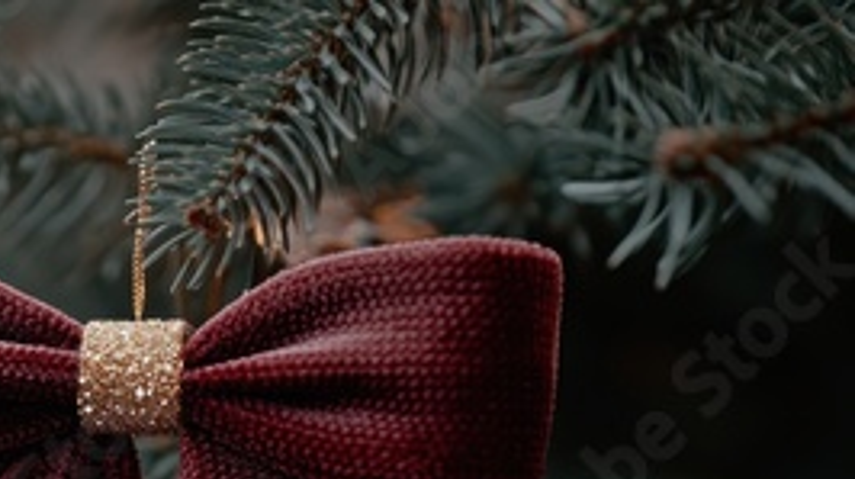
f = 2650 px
**Question:** What's the straight distance from the spot at (x=271, y=368) over to the gold glitter knot at pixel (x=133, y=377) in inches? Answer in JSON.
**Answer:** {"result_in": 0.8}

**Question:** Looking at this photo, what's the depth of the gold glitter knot in inches? Answer in JSON.
**Answer:** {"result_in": 15.9}

**Question:** I need to know if the spot at (x=236, y=445) is closer than 10 inches to the camera. Answer in JSON.
**Answer:** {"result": false}

**Question:** How far apart, point to point, are the spot at (x=342, y=287) and the spot at (x=316, y=33) in inches? Answer in JSON.
**Answer:** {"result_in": 1.7}

**Question:** At what distance from the camera does the spot at (x=316, y=33) appear in inches? Answer in JSON.
**Answer:** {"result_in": 16.1}

**Question:** How far away from the viewer does the spot at (x=342, y=287) sit in inches? Answer in JSON.
**Answer:** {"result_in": 15.6}

